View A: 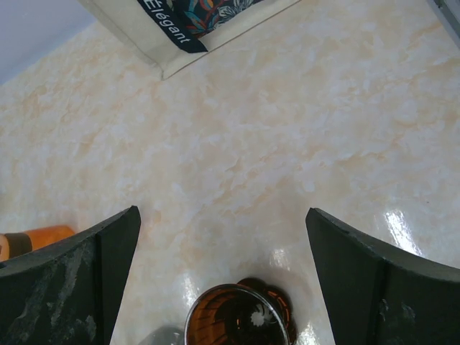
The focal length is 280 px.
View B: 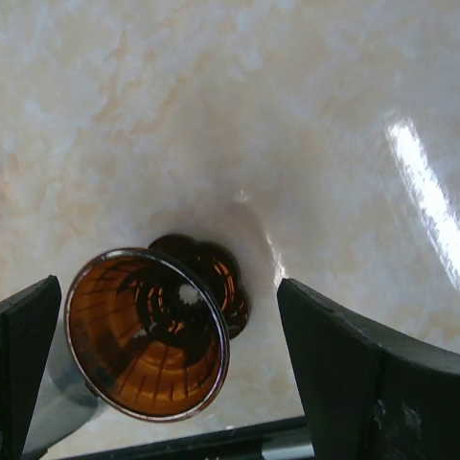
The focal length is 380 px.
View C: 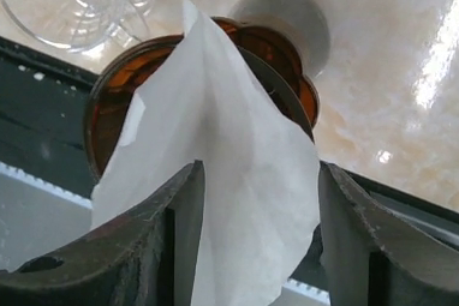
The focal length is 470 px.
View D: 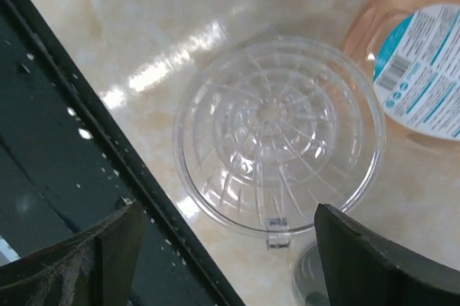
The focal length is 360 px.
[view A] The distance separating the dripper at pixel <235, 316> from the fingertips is 10 in.
